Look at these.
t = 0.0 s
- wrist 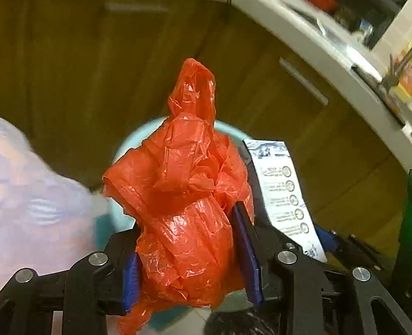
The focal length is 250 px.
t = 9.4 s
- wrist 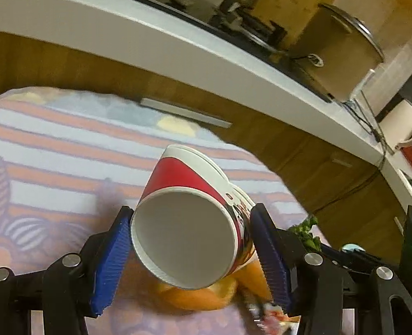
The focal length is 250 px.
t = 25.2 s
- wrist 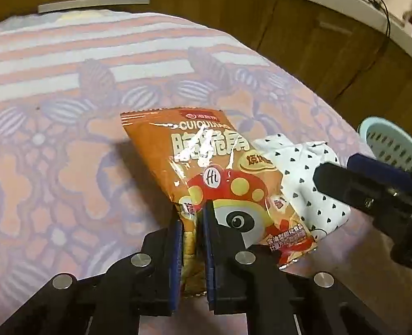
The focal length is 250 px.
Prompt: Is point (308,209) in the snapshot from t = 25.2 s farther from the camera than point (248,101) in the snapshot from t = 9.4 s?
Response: No.

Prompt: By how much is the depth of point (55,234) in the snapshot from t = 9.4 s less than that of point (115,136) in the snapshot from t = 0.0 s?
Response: 54 centimetres.

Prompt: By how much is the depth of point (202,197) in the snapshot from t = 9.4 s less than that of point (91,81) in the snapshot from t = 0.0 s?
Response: 35 centimetres.

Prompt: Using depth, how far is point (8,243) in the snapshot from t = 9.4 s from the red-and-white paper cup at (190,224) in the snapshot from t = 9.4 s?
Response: ~13 centimetres.

